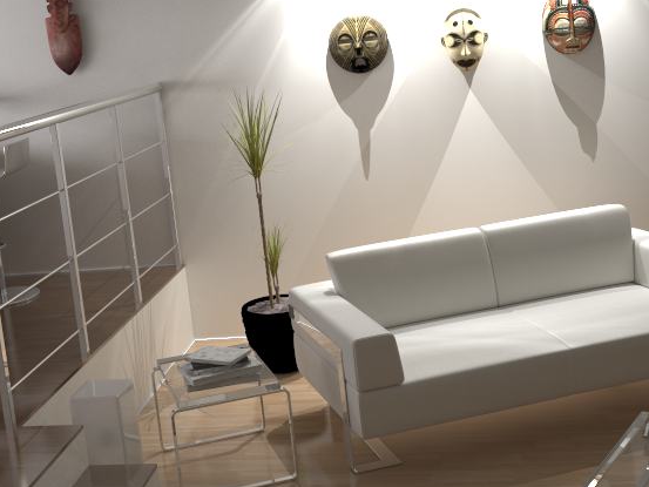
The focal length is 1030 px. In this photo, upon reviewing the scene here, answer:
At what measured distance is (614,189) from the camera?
5.47 m

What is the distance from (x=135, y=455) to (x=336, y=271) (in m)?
1.16

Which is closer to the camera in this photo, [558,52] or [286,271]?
[558,52]

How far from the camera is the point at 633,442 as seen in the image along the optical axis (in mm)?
3564

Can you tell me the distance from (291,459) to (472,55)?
2.29 m

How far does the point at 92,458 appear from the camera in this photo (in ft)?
12.6

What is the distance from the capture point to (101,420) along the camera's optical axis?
381 centimetres

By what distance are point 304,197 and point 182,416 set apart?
146 cm

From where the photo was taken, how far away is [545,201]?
553 cm

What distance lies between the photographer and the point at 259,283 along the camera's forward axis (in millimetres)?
5839

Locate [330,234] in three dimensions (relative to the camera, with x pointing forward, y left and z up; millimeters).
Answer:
(5723, -30, 56)

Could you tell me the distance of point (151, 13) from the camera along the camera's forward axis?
18.2 feet

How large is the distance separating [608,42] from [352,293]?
200 cm

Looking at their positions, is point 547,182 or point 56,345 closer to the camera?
point 56,345

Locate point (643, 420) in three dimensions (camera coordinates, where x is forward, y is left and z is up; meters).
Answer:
(3.73, -1.10, -0.61)

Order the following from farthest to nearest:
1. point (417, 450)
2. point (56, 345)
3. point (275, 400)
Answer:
point (275, 400) > point (56, 345) > point (417, 450)

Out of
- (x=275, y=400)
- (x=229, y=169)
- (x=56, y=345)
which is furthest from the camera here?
(x=229, y=169)

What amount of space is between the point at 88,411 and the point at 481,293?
1819 millimetres

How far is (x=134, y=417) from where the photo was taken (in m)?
3.95

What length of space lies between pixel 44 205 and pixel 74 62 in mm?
876

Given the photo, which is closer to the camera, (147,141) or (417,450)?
(417,450)

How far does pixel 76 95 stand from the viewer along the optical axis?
572cm

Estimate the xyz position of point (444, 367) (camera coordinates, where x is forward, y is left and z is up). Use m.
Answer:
(4.03, -0.45, -0.47)
